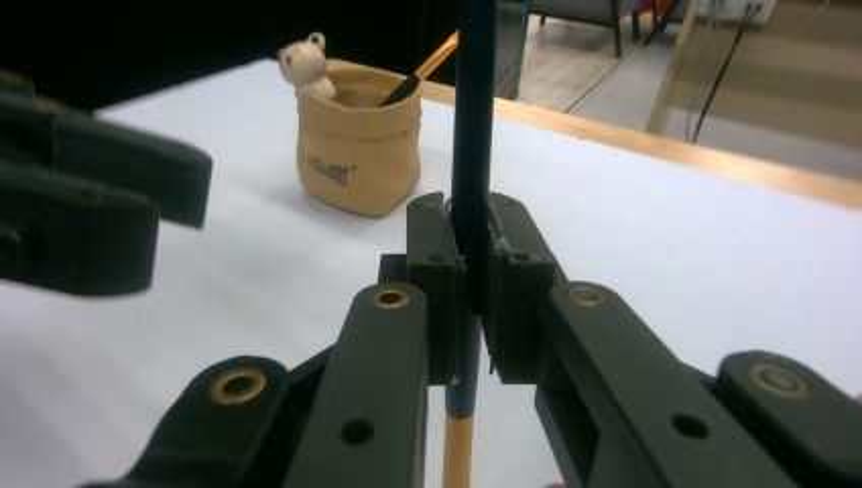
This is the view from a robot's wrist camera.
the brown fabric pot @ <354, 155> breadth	0.077 m
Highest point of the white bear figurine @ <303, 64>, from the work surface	0.104 m
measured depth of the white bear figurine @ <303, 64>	0.252 m
